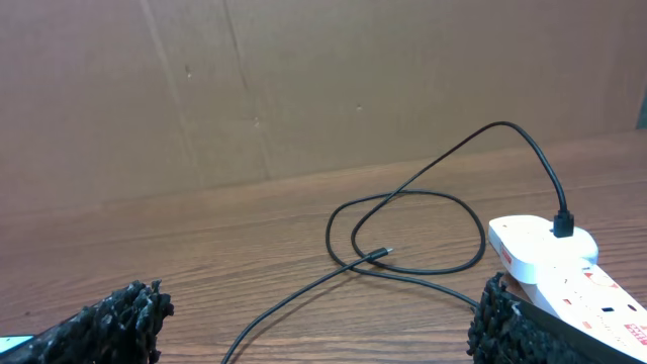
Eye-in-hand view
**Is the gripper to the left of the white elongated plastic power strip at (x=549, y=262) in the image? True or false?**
True

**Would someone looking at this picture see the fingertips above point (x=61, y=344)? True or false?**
True.

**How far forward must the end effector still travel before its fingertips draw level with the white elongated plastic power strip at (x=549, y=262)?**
Close to 14.2 centimeters.

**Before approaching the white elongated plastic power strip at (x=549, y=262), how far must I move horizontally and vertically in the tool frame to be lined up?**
The gripper should go 18.4 centimeters right and 9.8 centimeters down.

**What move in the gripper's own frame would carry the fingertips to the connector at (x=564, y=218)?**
Using the gripper's own axes, the move from the fingertips to the connector at (x=564, y=218) is 20.0 centimeters right, 6.9 centimeters down and 16.1 centimeters forward.

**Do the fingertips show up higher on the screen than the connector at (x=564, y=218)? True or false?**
False.

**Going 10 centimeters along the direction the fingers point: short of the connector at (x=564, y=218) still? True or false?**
True

